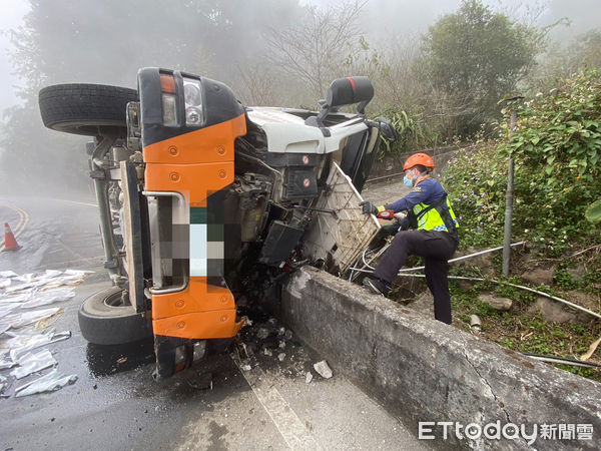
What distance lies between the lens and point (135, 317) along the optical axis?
257cm

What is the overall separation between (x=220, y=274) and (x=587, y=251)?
3200 millimetres

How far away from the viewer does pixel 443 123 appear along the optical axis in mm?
8328

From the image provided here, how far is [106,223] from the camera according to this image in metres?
2.62

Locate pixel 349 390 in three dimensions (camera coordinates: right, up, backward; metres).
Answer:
(0.34, -1.14, -2.03)

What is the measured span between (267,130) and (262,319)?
1.77 metres

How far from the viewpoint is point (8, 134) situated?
2731 cm

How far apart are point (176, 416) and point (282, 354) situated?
861 millimetres

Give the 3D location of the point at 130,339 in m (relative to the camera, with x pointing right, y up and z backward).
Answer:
(-1.52, -1.02, -2.62)

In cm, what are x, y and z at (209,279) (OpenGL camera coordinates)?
(-61, -36, -197)

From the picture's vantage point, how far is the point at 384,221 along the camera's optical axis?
418 cm

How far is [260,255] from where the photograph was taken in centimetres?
249

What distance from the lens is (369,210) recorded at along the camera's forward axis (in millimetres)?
2301

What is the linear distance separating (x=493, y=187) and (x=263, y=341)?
10.9 ft

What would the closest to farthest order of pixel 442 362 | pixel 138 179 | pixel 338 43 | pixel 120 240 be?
1. pixel 442 362
2. pixel 138 179
3. pixel 120 240
4. pixel 338 43

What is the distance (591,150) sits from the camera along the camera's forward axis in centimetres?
207

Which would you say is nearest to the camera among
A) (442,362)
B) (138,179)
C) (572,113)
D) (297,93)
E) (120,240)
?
(442,362)

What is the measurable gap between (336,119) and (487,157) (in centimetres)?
310

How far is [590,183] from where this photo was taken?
2678 mm

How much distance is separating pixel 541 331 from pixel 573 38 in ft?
59.6

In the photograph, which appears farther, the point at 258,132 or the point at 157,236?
the point at 258,132

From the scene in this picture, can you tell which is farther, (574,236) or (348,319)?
(574,236)

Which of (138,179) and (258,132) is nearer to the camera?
(138,179)
